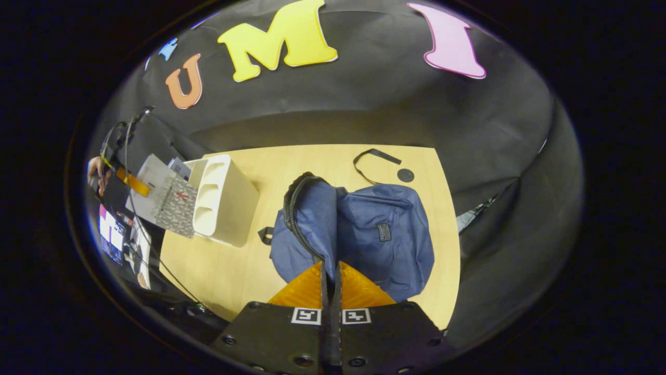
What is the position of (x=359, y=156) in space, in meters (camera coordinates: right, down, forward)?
(0.083, -0.134, 0.542)

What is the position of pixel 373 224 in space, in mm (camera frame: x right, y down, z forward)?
(92, 86, 381)

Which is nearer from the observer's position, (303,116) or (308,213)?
(308,213)

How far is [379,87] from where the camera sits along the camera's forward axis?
34.3 cm

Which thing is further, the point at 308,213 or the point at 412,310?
the point at 308,213

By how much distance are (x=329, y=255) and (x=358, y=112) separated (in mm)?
448

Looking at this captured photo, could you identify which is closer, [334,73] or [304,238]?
[304,238]

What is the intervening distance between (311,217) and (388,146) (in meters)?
0.505

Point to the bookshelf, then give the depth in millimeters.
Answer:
(223,200), 343 millimeters

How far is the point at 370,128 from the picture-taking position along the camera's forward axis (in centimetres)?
49.4

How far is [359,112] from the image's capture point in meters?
0.434

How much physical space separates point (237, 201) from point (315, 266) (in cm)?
36.2

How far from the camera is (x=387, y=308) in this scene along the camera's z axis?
6.4 centimetres

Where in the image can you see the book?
[166,200]

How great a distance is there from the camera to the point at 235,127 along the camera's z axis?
0.536 m

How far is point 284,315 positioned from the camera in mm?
59

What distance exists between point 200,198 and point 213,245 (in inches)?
8.51

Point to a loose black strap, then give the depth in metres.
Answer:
[386,156], 0.534 metres

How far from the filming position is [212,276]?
1.206ft

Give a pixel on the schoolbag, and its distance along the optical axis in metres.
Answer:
[380, 234], 0.365 metres

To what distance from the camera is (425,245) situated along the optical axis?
324 millimetres
